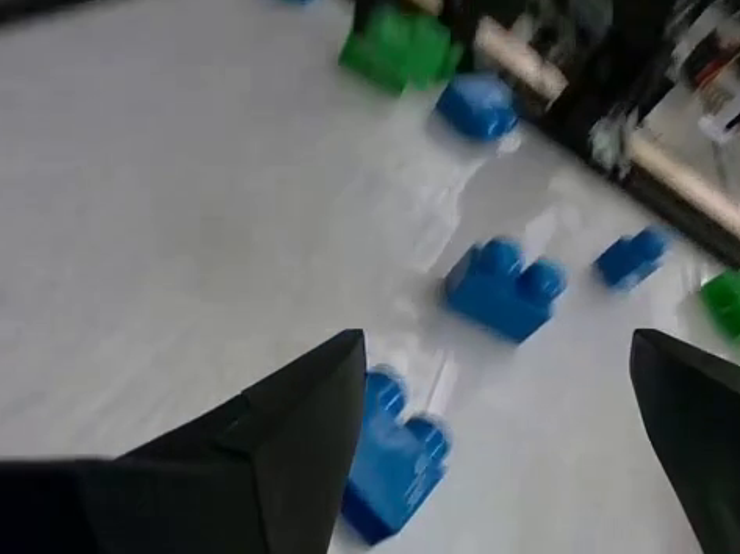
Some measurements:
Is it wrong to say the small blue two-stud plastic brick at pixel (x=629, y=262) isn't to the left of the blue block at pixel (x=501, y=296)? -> no
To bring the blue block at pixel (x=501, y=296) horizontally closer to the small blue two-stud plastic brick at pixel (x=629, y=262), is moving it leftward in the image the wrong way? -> yes
